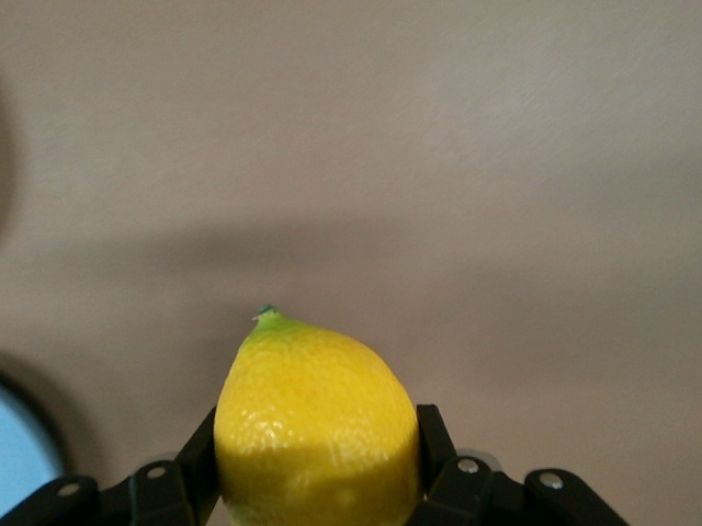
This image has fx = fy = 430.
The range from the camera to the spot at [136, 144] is 0.25 m.
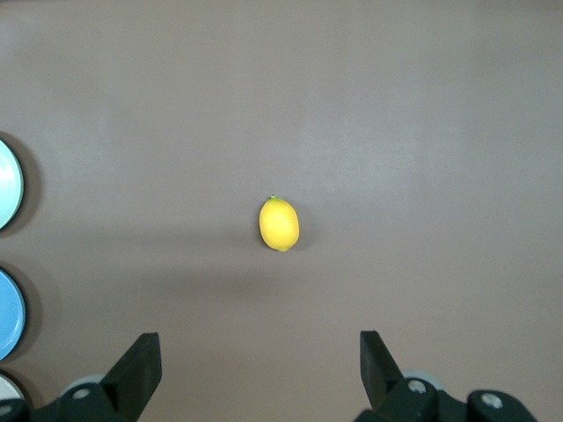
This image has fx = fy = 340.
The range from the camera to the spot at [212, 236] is 0.59 m.
